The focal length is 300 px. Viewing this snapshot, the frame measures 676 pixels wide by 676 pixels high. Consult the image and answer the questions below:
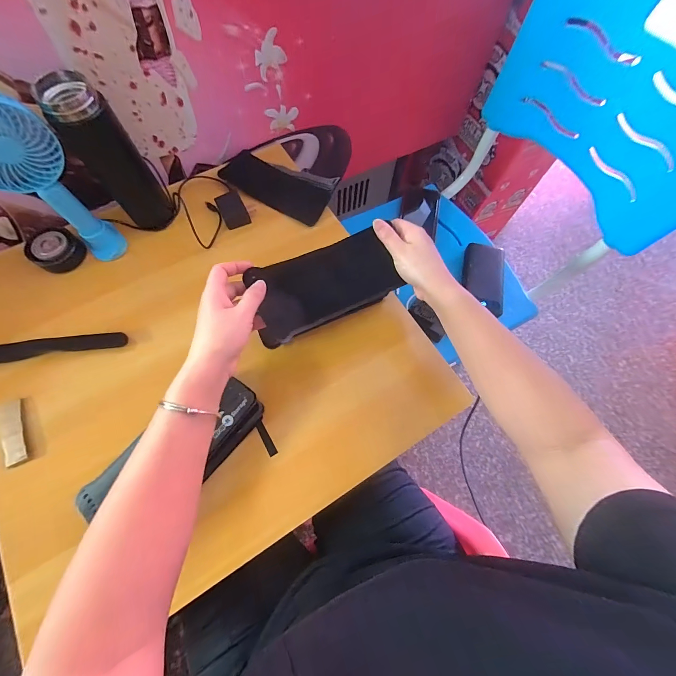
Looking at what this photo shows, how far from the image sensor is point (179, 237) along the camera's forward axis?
0.519 metres

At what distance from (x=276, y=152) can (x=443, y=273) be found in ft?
1.568

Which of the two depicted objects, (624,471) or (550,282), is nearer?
(624,471)

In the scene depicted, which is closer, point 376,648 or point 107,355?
point 376,648

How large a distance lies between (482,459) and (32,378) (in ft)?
3.446

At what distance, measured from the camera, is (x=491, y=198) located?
3.102 feet

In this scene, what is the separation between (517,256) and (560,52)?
811 millimetres

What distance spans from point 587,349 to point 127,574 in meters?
1.445

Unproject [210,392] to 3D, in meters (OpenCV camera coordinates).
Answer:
(-0.115, 0.049, 0.271)

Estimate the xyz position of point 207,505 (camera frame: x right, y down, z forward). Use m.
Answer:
(-0.172, 0.220, 0.396)

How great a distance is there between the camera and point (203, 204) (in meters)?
0.539

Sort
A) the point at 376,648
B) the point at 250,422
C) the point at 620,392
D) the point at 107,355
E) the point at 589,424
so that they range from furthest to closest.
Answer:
the point at 620,392 → the point at 107,355 → the point at 250,422 → the point at 589,424 → the point at 376,648

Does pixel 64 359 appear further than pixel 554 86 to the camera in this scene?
No

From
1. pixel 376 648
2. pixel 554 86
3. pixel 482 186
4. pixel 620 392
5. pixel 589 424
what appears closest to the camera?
pixel 376 648

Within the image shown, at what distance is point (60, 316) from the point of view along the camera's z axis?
463mm

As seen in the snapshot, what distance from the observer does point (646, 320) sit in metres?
1.340

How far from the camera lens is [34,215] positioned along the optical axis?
1.694 feet

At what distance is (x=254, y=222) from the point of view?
0.535 m

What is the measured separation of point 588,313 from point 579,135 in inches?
35.72

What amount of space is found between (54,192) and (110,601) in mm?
493

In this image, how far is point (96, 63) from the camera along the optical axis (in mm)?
416

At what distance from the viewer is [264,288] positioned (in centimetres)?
33.0

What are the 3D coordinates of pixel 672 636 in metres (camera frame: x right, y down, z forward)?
(0.178, 0.159, 0.160)
